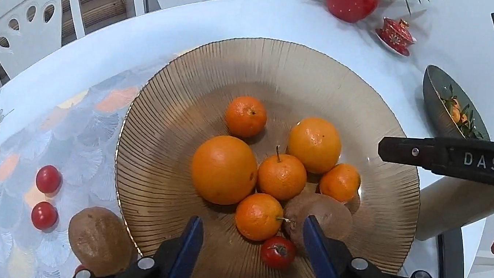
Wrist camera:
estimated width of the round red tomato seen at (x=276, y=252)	3 centimetres
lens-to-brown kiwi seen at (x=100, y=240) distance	13 centimetres
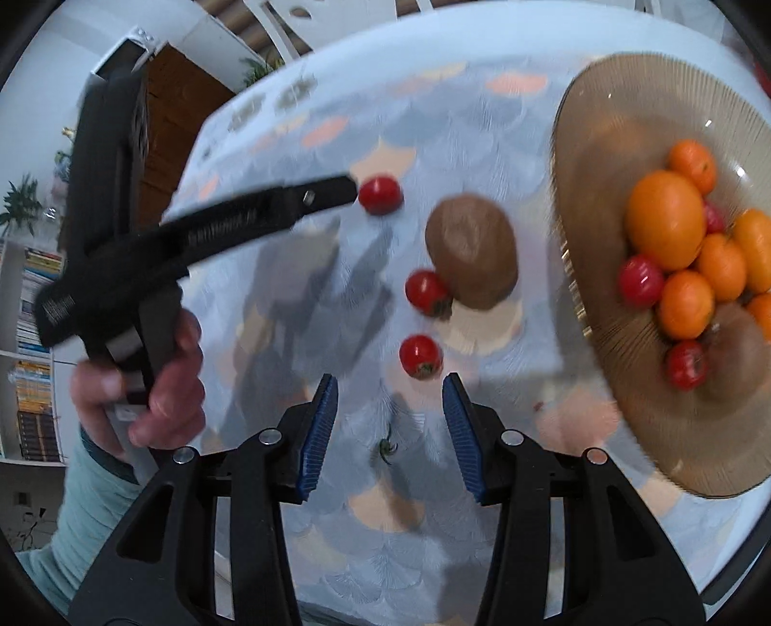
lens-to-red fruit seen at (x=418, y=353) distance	17 centimetres
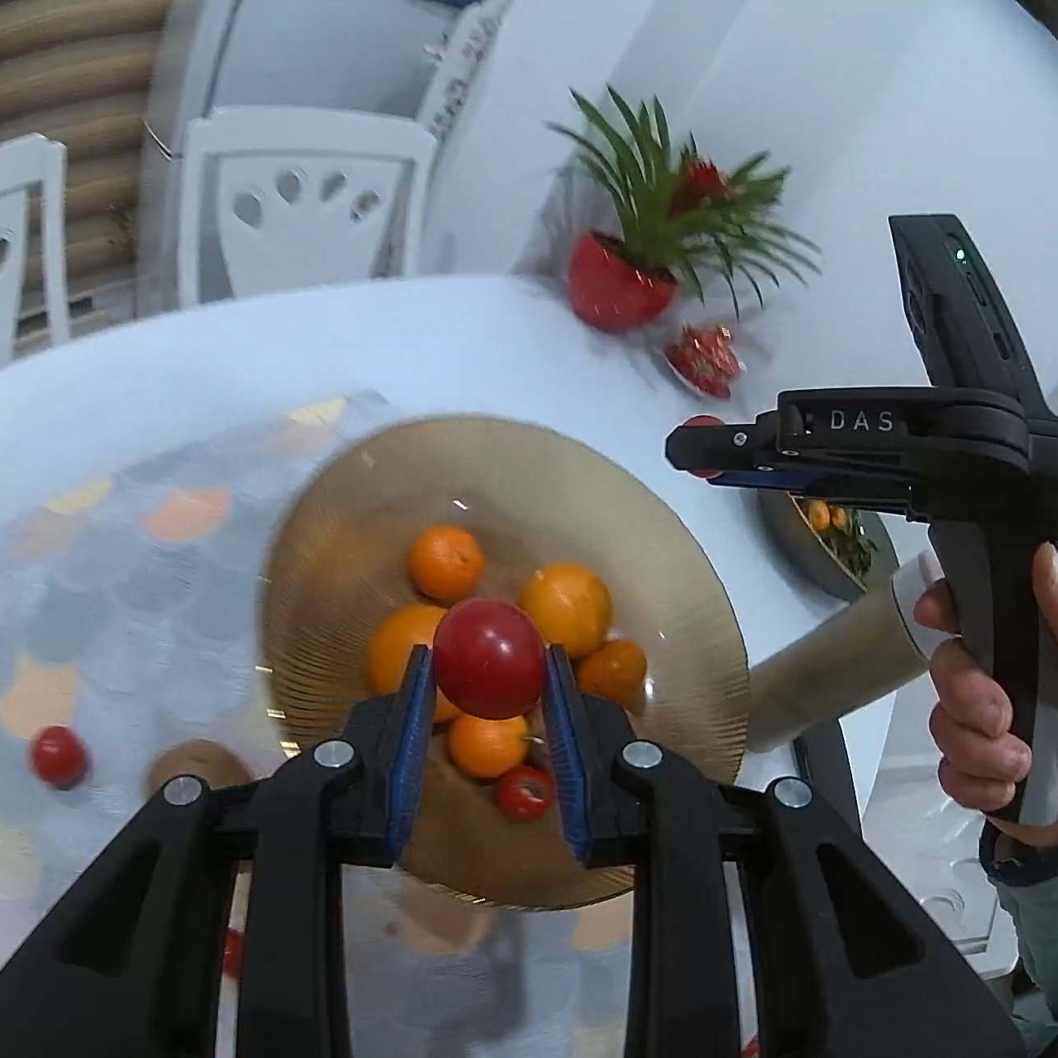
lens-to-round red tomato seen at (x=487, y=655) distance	11 centimetres
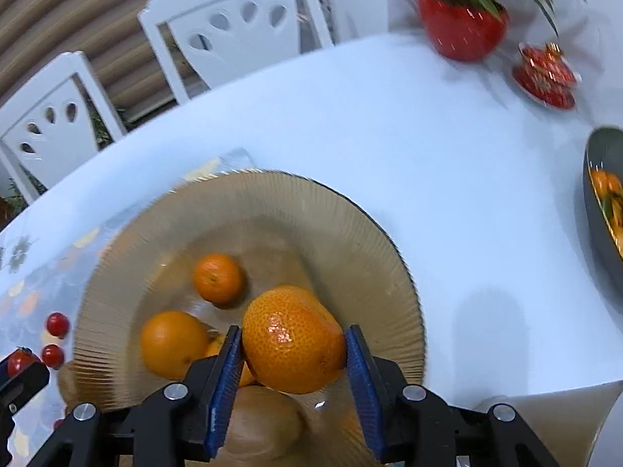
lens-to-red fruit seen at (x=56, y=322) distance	29 centimetres
